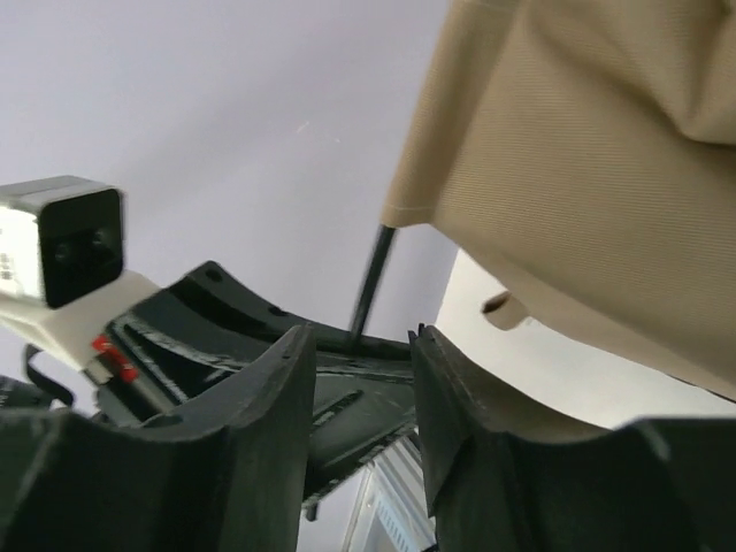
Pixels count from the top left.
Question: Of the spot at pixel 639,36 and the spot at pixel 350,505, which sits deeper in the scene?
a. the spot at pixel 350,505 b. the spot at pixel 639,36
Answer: a. the spot at pixel 350,505

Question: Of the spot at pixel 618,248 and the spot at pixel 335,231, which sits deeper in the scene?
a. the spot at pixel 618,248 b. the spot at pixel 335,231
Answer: b. the spot at pixel 335,231

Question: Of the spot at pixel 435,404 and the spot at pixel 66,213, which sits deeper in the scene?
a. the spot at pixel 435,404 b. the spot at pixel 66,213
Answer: b. the spot at pixel 66,213

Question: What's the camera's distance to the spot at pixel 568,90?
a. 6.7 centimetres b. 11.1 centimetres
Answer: b. 11.1 centimetres

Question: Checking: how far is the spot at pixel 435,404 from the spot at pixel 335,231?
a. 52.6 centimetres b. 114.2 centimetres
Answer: a. 52.6 centimetres

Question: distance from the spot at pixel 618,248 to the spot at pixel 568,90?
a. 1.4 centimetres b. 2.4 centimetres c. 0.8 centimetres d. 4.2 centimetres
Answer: d. 4.2 centimetres

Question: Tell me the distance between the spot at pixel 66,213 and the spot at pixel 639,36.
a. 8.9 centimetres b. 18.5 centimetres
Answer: b. 18.5 centimetres

